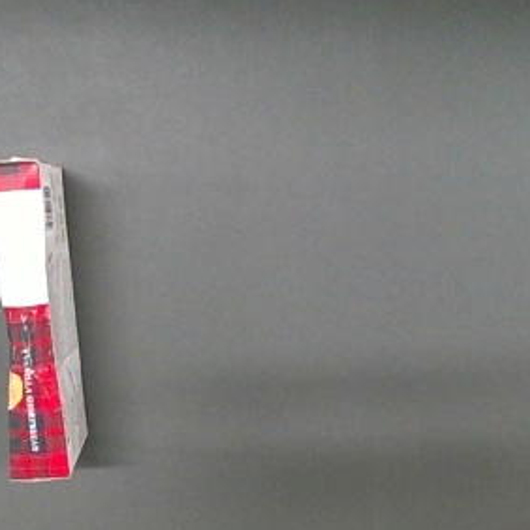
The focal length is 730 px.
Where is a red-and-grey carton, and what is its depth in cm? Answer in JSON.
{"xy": [34, 322], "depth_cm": 46.8}
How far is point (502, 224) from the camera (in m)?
0.52
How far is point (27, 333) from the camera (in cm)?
47.1
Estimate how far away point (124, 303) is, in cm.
53.3
